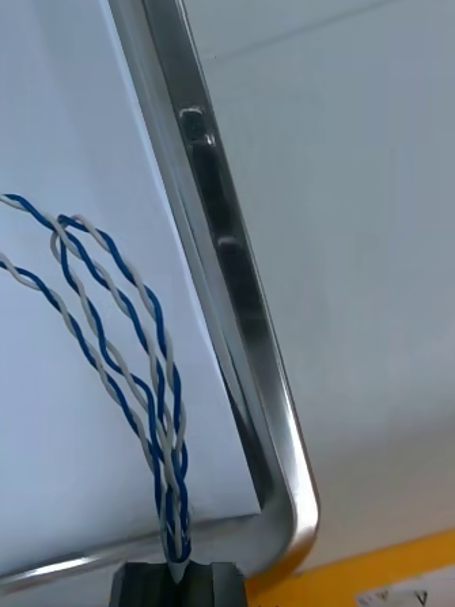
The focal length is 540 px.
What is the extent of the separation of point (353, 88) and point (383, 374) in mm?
115

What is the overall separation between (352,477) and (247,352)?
0.308 ft

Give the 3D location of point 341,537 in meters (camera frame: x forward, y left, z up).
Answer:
(0.250, -0.053, -0.109)

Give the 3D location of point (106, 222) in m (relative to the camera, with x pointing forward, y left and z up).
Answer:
(0.204, 0.046, 0.031)

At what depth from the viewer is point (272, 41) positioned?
19.6 cm

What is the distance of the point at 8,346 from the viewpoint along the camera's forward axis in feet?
0.69

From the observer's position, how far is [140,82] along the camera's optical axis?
7.54 inches

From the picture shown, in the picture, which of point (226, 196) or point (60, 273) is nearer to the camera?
point (226, 196)

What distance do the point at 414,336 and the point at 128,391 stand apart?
122 millimetres

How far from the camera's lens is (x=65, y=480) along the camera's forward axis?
22.8 cm

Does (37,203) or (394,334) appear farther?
(394,334)

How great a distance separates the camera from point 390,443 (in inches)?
9.57

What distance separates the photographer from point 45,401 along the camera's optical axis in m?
0.22

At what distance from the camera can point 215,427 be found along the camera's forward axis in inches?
8.99

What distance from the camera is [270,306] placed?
22.1 cm

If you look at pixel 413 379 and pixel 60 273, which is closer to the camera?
pixel 60 273

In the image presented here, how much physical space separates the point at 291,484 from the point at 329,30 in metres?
0.17

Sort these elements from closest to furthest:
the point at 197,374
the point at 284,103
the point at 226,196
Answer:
the point at 226,196 → the point at 284,103 → the point at 197,374

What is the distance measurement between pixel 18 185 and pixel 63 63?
0.153ft

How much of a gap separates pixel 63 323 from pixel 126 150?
72mm

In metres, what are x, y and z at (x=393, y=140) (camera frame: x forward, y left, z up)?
(0.210, -0.062, 0.062)

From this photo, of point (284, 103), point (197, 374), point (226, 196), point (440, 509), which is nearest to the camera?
point (226, 196)

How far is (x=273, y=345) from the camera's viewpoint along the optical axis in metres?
0.19
